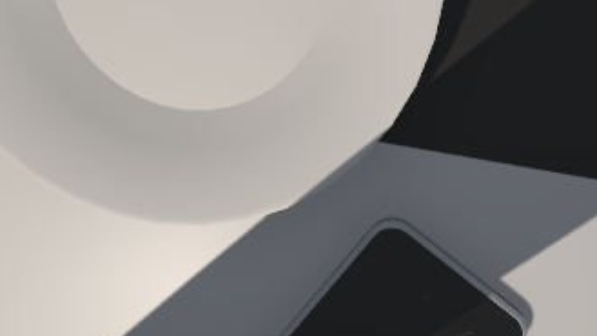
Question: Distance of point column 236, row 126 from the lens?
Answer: 19.9 centimetres

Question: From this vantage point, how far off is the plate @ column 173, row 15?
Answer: 19.9 centimetres

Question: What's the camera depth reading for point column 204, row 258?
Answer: 22.0 centimetres

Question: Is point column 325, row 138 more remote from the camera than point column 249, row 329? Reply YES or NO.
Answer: NO

